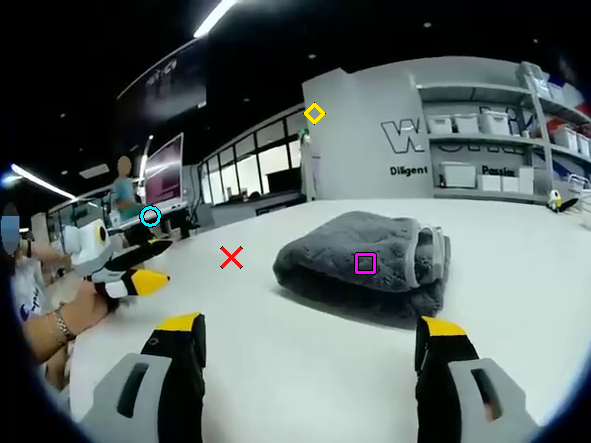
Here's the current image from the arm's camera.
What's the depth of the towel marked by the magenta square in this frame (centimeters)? about 15.8 cm
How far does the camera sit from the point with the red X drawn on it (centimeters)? about 38.5 cm
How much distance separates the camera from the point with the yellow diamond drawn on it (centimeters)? about 264.9 cm
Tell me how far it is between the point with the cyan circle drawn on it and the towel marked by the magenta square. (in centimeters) about 56.5 cm
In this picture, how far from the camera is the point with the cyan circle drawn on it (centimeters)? about 42.5 cm
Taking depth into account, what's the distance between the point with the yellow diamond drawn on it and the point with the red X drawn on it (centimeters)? about 294.6 cm
